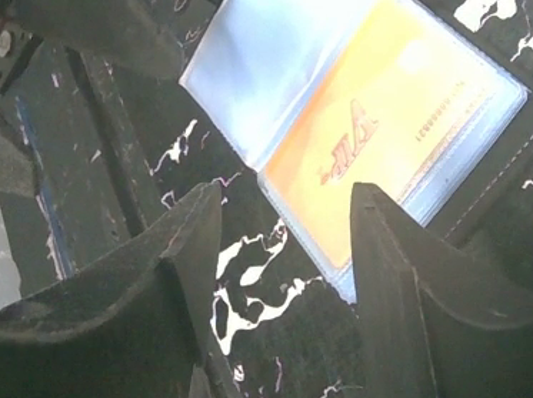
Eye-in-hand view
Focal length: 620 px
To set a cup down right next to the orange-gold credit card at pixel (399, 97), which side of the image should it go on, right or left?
right
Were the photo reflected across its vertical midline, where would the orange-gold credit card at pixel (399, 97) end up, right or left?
left
